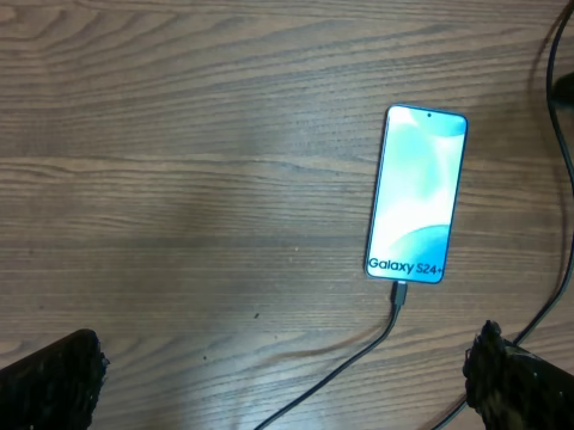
So how far away from us is pixel (486, 137) in this picture? In inches, please. Roughly is fine. Don't use digits.
Answer:
fourteen inches
Work out how far pixel (539, 298) is from the camera's viewpoint. In inches, please. Roughly is fine. Don't use digits.
Answer:
fifteen inches
How far off is pixel (477, 69) from whoever took this picture? In inches, please. Roughly is fine. Don't use digits.
Answer:
fourteen inches
Measure pixel (102, 257) to pixel (539, 298), straight line. In inches, please. Roughly is fine. Don't use digits.
Answer:
seventeen inches
I'm wondering how far pixel (477, 69) is from pixel (62, 190). In inches, please. Roughly is fine. Don't use digits.
Answer:
fifteen inches
